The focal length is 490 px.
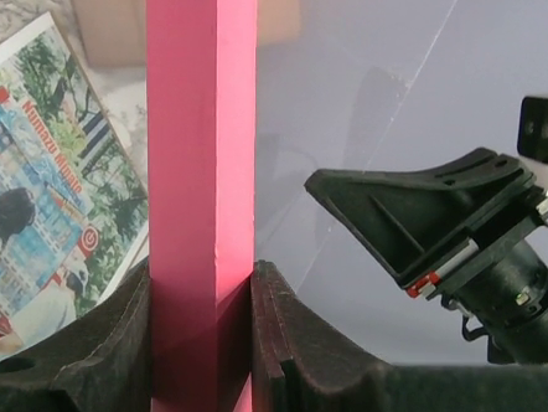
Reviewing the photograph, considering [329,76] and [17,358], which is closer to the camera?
[17,358]

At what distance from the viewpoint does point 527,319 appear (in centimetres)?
31.7

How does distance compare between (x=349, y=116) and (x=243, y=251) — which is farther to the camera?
(x=349, y=116)

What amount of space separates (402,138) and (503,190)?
0.44 m

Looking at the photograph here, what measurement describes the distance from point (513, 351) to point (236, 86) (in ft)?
1.00

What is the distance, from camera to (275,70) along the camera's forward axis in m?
0.71

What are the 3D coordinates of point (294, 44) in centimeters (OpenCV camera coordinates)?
(2.7, -22.6, 68.6)

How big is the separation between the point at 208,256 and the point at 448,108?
65.7 cm

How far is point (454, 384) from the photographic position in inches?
1.33

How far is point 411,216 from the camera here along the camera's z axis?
0.31 m

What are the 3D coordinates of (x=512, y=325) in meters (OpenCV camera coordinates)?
(0.152, 0.077, 0.322)

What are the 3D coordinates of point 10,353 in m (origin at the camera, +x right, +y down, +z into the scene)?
(-0.252, 0.141, 0.440)

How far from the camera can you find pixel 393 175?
314mm

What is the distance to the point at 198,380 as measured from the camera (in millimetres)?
118

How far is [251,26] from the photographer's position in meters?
0.12

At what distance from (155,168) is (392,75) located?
0.62 meters

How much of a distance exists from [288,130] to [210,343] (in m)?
0.64

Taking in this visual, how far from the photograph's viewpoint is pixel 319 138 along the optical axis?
730 mm

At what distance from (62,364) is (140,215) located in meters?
0.60

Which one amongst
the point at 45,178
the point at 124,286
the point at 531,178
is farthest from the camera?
the point at 45,178

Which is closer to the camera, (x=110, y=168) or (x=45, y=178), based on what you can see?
(x=45, y=178)

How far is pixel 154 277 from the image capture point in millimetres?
120

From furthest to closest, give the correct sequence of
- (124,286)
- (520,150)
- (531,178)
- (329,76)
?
1. (329,76)
2. (520,150)
3. (531,178)
4. (124,286)
